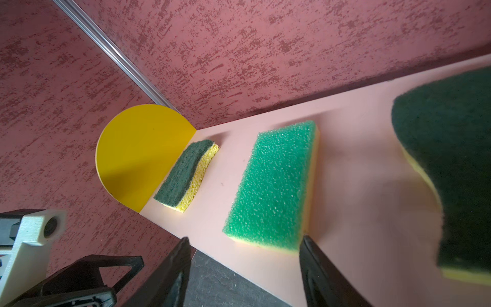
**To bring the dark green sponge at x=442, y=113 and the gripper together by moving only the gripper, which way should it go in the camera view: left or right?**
right

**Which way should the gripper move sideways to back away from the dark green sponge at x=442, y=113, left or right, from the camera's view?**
left

